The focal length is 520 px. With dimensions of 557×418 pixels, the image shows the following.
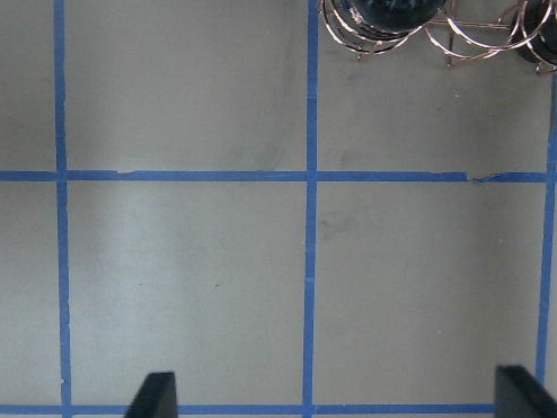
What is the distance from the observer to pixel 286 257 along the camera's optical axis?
20.47 inches

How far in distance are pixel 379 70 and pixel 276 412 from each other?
0.36m

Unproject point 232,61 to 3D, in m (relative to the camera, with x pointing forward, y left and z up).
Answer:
(0.495, 0.044, 0.142)

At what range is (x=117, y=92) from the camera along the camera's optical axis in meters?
0.50

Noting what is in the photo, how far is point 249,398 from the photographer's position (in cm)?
54.0

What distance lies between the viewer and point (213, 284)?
0.53 metres

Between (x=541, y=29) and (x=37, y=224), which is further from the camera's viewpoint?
(x=37, y=224)

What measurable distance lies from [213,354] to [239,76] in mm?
278

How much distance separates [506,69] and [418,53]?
0.09 metres

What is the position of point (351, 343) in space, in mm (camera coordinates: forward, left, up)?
(530, -73, -135)

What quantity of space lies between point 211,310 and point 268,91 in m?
0.22

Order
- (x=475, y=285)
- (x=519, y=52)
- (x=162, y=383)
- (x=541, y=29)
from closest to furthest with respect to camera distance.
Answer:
(x=162, y=383), (x=541, y=29), (x=519, y=52), (x=475, y=285)

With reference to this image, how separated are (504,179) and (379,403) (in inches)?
10.21

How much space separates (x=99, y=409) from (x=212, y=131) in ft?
1.00

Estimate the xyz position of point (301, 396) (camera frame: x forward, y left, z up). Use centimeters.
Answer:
(53.9, -2.4, -19.0)

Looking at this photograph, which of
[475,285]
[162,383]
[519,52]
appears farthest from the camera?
[475,285]

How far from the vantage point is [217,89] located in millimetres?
499

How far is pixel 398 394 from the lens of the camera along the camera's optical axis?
21.12 inches

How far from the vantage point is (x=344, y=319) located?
0.53 metres

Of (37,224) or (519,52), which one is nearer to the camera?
(519,52)

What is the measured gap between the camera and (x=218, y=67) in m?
0.50

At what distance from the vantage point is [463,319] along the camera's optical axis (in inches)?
20.66
